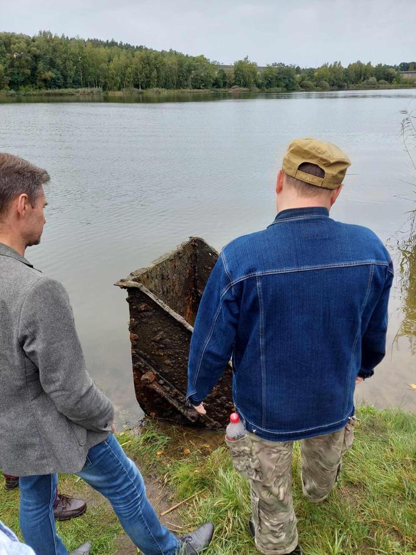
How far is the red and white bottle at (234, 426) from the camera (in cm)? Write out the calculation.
Edges: (234, 411), (234, 441)
Actual size ≈ 13.8 cm
Size in pixels = 441 − 411 = 30 px
Focal length ≈ 420 px
Depth = focal length × actual size / size in pixels = 420 × 13.8 / 30 = 193.2 cm
